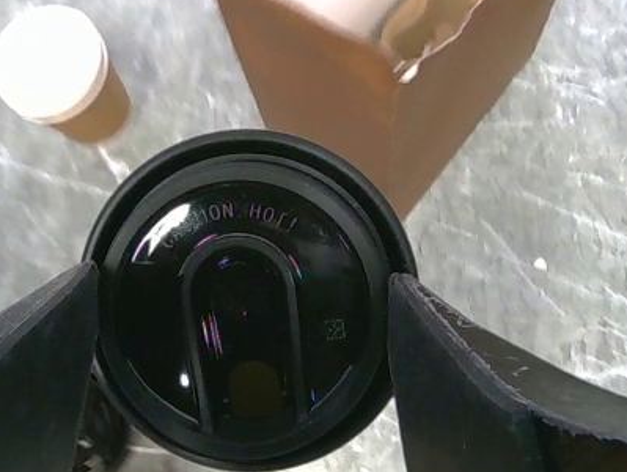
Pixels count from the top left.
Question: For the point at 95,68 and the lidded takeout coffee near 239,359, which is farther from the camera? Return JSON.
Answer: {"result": "point at 95,68"}

